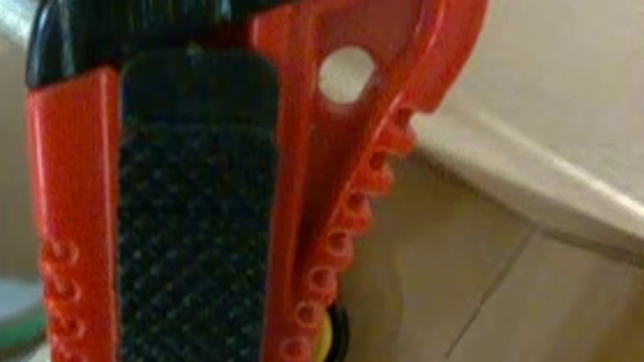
| depth to the surface at 79,70 | 6.6 cm |
| the surface at 559,259/the surface at 527,31 farther from lens | The surface at 559,259 |
| depth of the surface at 252,264 | 7.0 cm |
| the surface at 508,72 depth estimate | 12.3 cm |
| the surface at 75,21 vs the surface at 398,171 closest | The surface at 75,21 |
| range the surface at 527,31 to the surface at 508,72 | 0.7 cm |
